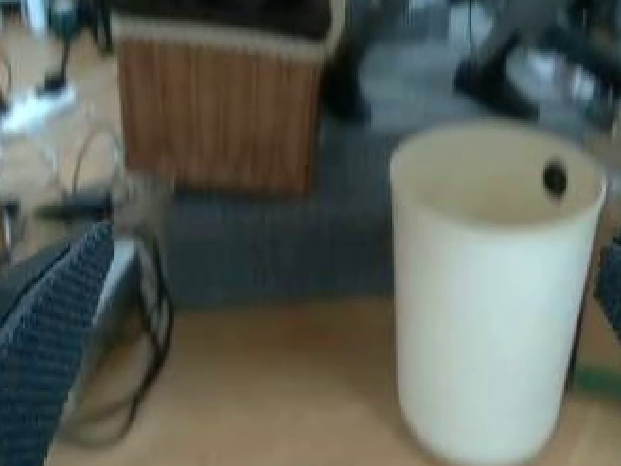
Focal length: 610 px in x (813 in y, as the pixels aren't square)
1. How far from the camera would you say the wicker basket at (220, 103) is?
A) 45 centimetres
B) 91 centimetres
B)
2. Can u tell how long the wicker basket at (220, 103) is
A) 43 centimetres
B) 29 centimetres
B)
